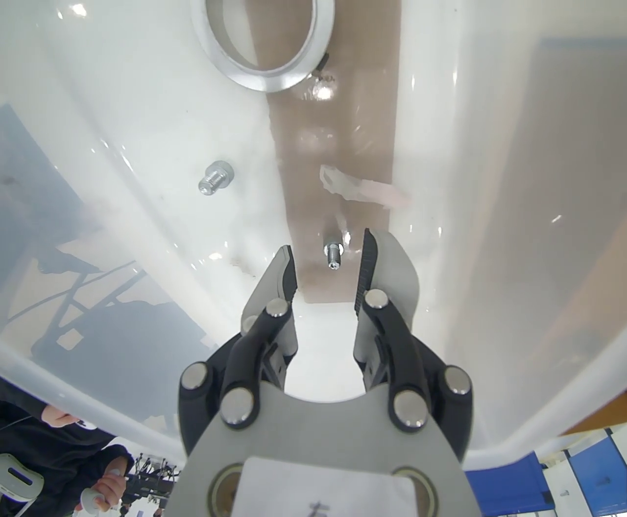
**Question:** Nudge the brown strip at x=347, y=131 a little leftward in the picture: are the small metal bolt at x=218, y=175 and the brown strip then further apart or closer together?
**Answer:** closer together

**Question:** If a tracker's offset is estimated x minus true x (rightward positive), and it put the estimate on the brown strip when the truth was the small metal bolt at x=218, y=175, is the offset negative or positive?
**Answer:** positive

